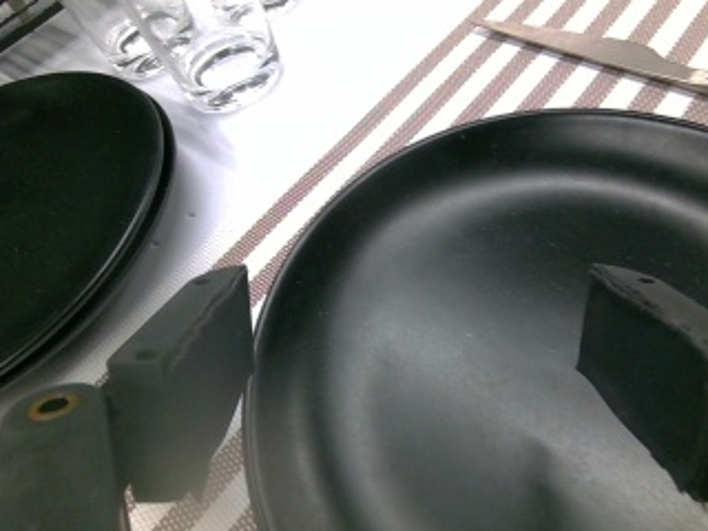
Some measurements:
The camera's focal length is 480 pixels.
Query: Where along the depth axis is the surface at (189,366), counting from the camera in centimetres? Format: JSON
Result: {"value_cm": 7.3}
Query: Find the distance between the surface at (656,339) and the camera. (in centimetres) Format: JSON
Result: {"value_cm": 7.7}
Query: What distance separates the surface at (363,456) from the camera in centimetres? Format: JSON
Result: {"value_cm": 15.7}
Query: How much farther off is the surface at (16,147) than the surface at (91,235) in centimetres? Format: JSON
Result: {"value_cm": 5.5}
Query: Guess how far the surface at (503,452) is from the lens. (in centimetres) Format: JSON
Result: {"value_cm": 15.0}
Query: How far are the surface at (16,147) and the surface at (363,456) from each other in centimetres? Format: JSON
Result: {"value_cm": 27.1}
